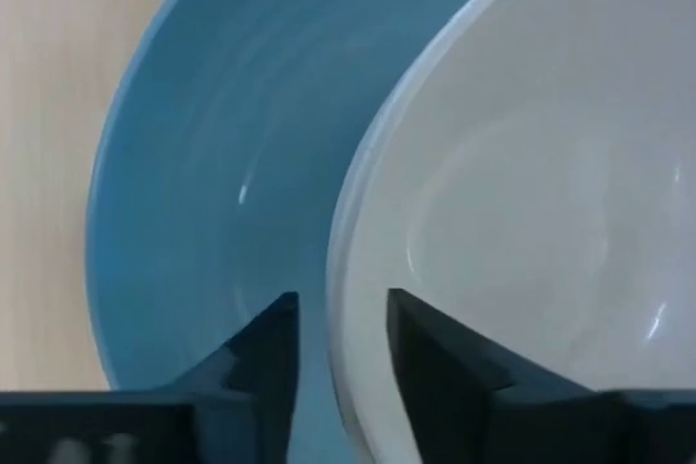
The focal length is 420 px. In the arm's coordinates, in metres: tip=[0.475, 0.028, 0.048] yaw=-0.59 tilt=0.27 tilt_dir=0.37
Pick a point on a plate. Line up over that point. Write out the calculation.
Plate: pixel (209, 168)
Going straight down, the gripper lands at: (314, 277)
Gap right in the image ≈ -0.034 m
Gap up in the image ≈ 0.038 m
Image right, in the arm's axes = (cos(yaw), sin(yaw)) = (cos(-0.59), sin(-0.59)) = (0.831, -0.556)
Image up, in the arm's axes = (-sin(yaw), cos(yaw)) = (0.556, 0.831)
Move = gap right · image right + gap up · image up = -0.034 · (0.831, -0.556) + 0.038 · (0.556, 0.831) = (-0.007, 0.050) m
New position = tip + move = (0.475, 0.028) + (-0.007, 0.050) = (0.468, 0.078) m
Distance to move = √((-0.007)² + 0.050²) = 0.050 m
Lined up before the move (within 0.02 m)? 0.050 ≥ 0.02, so no
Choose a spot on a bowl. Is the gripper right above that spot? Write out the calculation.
Bowl: pixel (531, 193)
Going straight down, the gripper lands at: (314, 277)
Gap right in the image ≈ 0.066 m
Gap up in the image ≈ 0.030 m
Image right, in the arm's axes = (cos(yaw), sin(yaw)) = (cos(-0.59), sin(-0.59)) = (0.831, -0.556)
Image up, in the arm's axes = (-sin(yaw), cos(yaw)) = (0.556, 0.831)
Move = gap right · image right + gap up · image up = 0.066 · (0.831, -0.556) + 0.030 · (0.556, 0.831) = (0.072, -0.012) m
New position = tip + move = (0.475, 0.028) + (0.072, -0.012) = (0.547, 0.016) m
Distance to move = √(0.072² + (-0.012)²) = 0.073 m
Lined up (within 0.02 m)? 0.073 ≥ 0.02, so no
